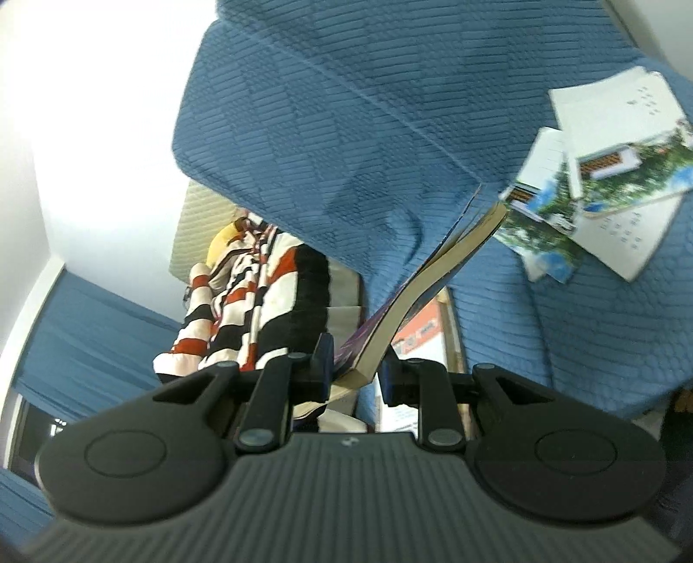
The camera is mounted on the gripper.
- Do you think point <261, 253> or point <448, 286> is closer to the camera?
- Point <448, 286>
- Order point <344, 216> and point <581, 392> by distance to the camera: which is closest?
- Point <581, 392>
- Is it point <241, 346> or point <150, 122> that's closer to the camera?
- Point <241, 346>
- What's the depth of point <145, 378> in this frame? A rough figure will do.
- 2448 millimeters
